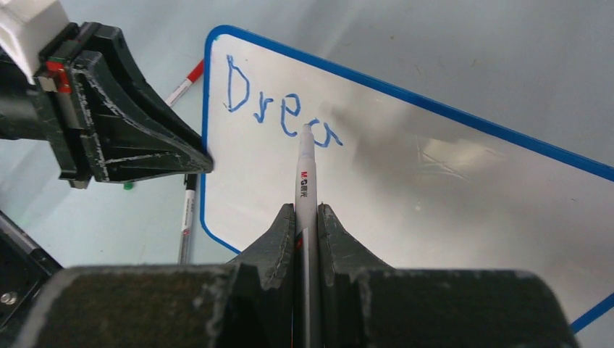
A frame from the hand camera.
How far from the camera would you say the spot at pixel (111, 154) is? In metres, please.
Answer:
0.234 metres.
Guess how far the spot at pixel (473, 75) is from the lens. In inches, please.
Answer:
14.5 inches.
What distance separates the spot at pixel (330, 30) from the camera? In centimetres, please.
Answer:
42.0 centimetres.
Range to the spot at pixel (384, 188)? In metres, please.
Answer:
0.215 metres.
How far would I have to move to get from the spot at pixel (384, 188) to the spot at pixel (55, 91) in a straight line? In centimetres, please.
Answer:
22.0 centimetres.
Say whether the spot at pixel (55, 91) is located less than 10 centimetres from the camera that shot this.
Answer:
No.
